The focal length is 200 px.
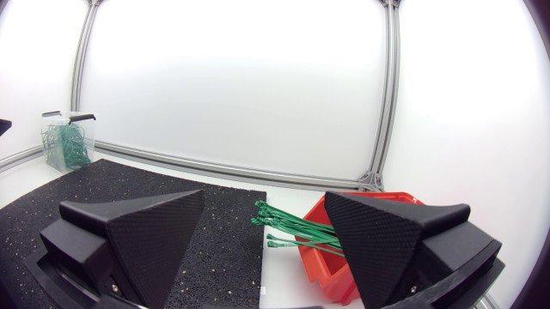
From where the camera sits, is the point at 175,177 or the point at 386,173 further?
the point at 386,173

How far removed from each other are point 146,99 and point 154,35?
0.252 metres

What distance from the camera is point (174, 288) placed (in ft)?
0.596

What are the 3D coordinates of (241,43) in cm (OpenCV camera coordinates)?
(-8.4, -32.9, 56.9)

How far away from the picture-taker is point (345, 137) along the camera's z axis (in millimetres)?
619

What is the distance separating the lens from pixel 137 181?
0.441 metres

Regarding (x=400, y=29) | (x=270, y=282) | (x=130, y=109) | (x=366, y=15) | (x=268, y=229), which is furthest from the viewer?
(x=130, y=109)

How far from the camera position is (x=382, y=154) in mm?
579

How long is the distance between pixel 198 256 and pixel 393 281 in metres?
0.290

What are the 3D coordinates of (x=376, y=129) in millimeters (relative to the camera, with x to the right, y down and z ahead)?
(384, -55, 606)

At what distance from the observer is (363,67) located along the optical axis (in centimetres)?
56.8

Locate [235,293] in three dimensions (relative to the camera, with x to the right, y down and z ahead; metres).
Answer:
(-0.041, 0.195, 0.200)

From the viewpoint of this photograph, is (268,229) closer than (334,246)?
No

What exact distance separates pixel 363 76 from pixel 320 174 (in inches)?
14.51

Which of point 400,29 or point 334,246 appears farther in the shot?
point 400,29

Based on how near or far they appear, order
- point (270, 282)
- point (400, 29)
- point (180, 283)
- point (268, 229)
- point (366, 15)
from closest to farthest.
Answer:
point (180, 283) → point (270, 282) → point (268, 229) → point (400, 29) → point (366, 15)

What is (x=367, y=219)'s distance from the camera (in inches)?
2.51

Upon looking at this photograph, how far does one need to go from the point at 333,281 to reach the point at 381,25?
77.3 centimetres

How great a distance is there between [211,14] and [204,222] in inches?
25.20

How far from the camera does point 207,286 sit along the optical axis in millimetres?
202

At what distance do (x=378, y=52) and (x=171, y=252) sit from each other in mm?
748

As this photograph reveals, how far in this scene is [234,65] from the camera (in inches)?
23.03

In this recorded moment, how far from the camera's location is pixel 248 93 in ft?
1.980
